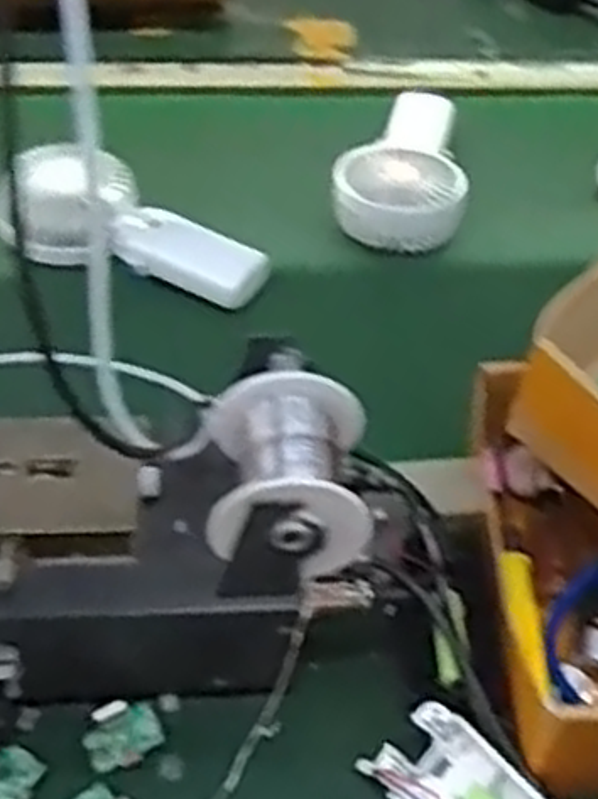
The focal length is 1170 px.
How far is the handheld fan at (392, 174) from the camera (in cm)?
86.0
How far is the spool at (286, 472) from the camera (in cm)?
50.8
